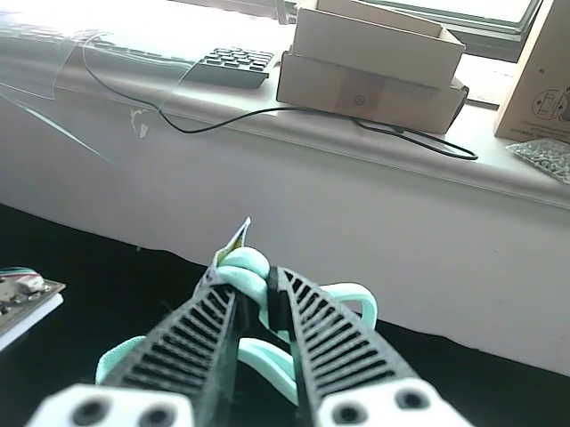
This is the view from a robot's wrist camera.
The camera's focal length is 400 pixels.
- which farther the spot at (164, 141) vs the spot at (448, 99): The spot at (164, 141)
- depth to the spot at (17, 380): 18.0 inches
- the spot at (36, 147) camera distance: 23.1 inches
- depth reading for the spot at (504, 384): 21.1 inches
